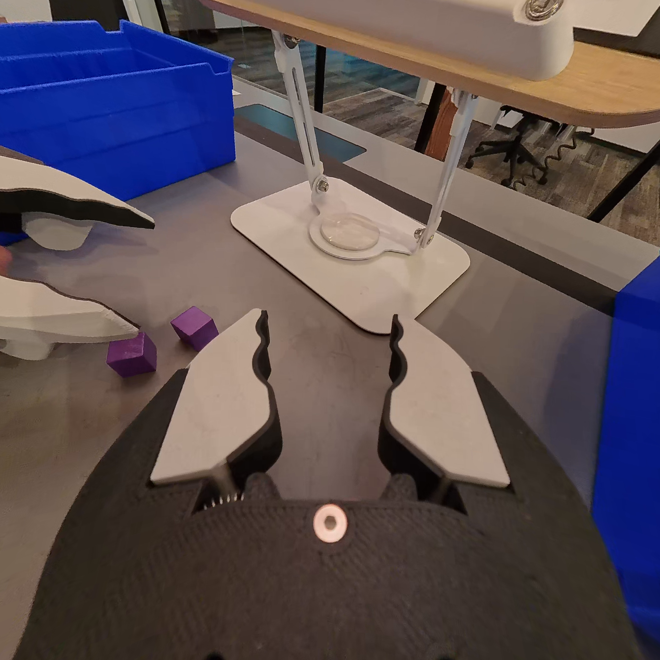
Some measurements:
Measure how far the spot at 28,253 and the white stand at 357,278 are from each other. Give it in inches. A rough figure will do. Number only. 11
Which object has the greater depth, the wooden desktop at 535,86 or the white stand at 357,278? white stand
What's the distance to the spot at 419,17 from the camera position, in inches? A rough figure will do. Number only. 5
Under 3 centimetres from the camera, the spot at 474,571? nope
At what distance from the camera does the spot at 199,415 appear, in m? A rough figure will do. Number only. 0.07
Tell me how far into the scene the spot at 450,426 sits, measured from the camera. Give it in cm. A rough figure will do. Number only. 7
